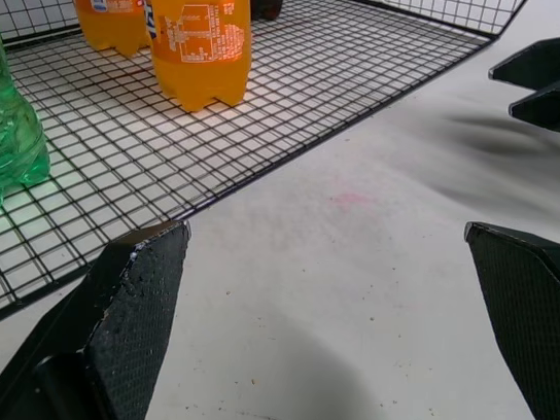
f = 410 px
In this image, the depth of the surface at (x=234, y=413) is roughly 12 centimeters.
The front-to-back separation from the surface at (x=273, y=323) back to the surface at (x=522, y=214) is 4 centimeters.
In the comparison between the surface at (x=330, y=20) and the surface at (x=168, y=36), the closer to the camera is the surface at (x=168, y=36).
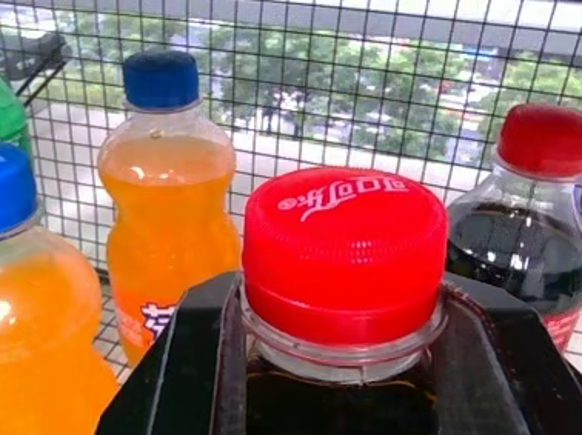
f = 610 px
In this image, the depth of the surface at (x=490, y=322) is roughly 8 centimeters.
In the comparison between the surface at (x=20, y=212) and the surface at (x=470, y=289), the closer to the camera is the surface at (x=470, y=289).
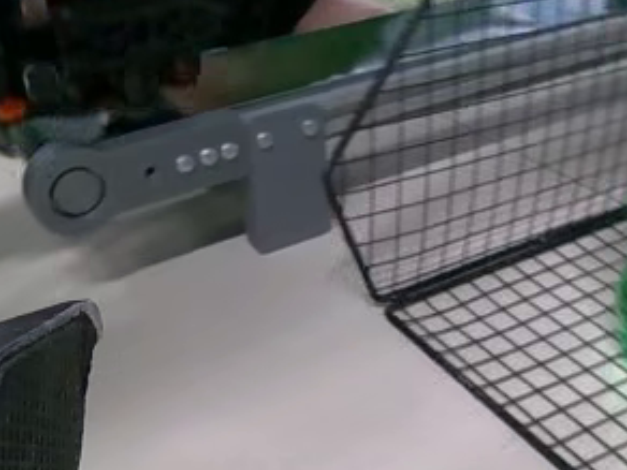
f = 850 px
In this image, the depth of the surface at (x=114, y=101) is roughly 34 centimeters.
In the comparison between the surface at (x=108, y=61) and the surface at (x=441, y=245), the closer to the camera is the surface at (x=108, y=61).
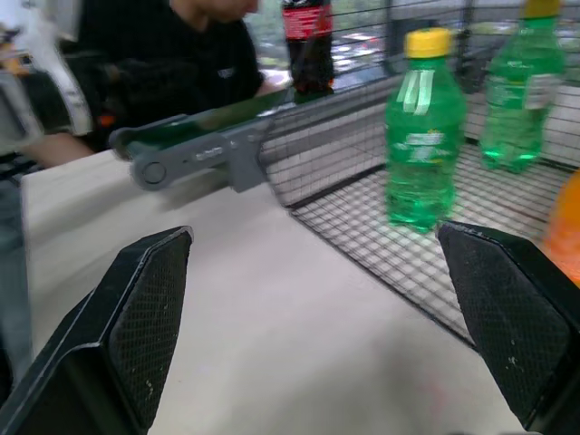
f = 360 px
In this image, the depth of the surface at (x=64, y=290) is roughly 30 centimeters.
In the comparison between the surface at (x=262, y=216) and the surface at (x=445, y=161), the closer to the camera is the surface at (x=445, y=161).
